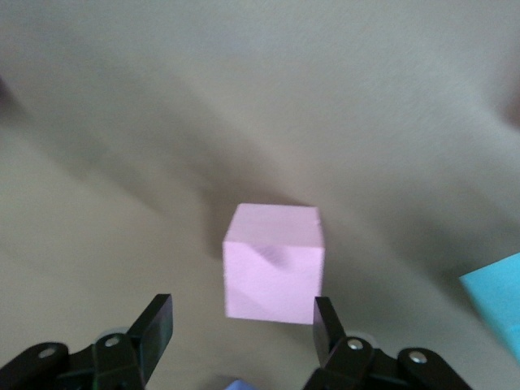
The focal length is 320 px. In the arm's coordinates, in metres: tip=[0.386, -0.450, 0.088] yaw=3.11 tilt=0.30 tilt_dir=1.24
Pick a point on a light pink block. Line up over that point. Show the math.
Light pink block: pixel (273, 243)
Where the gripper would land: (250, 277)
Error right in the picture ≈ 0.014 m
Error up in the picture ≈ 0.023 m
Picture right, in the arm's axes = (cos(yaw), sin(yaw)) = (cos(3.11), sin(3.11)) = (-1.000, 0.032)
Picture up, in the arm's axes = (-sin(yaw), cos(yaw)) = (-0.032, -1.000)
Move = error right · picture right + error up · picture up = 0.014 · (-1.000, 0.032) + 0.023 · (-0.032, -1.000) = (-0.015, -0.023) m
Target = tip + move = (0.386, -0.450) + (-0.015, -0.023) = (0.371, -0.473) m
Length of the move = √((-0.015)² + (-0.023)²) = 0.027 m
Lined up before moving (within 0.02 m)? 0.027 ≥ 0.02, so no
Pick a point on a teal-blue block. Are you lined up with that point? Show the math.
Teal-blue block: pixel (491, 286)
Where the gripper would land: (250, 277)
Error right in the picture ≈ 0.173 m
Error up in the picture ≈ -0.029 m
Picture right, in the arm's axes = (cos(yaw), sin(yaw)) = (cos(3.11), sin(3.11)) = (-1.000, 0.032)
Picture up, in the arm's axes = (-sin(yaw), cos(yaw)) = (-0.032, -1.000)
Move = error right · picture right + error up · picture up = 0.173 · (-1.000, 0.032) + (-0.029) · (-0.032, -1.000) = (-0.172, 0.035) m
Target = tip + move = (0.386, -0.450) + (-0.172, 0.035) = (0.214, -0.415) m
Length of the move = √((-0.172)² + 0.035²) = 0.176 m
Lined up (within 0.02 m)? 0.176 ≥ 0.02, so no
